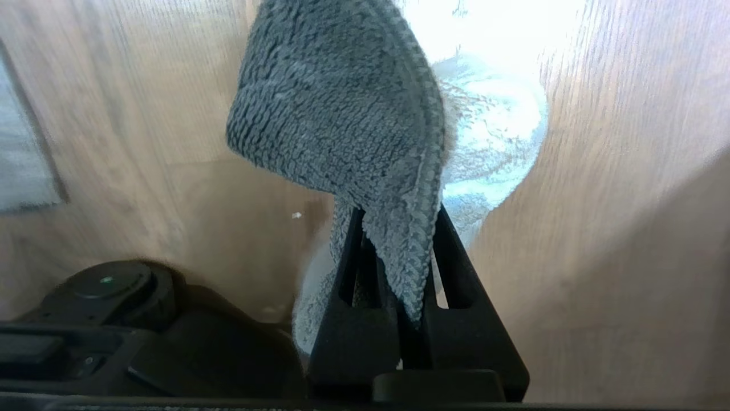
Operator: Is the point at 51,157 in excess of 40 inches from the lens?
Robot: no
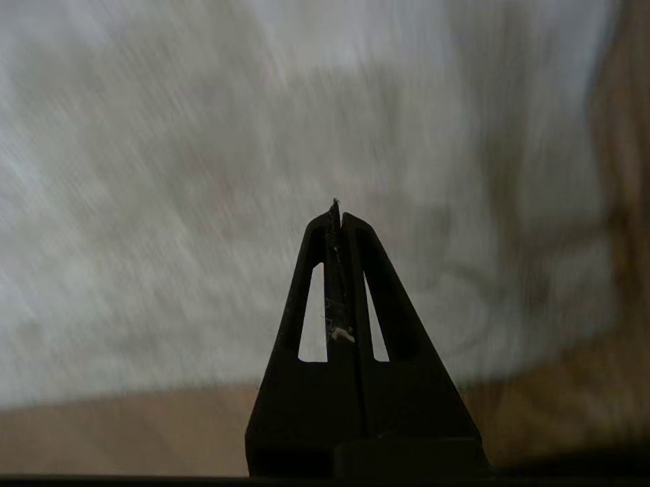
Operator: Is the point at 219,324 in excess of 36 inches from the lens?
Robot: no
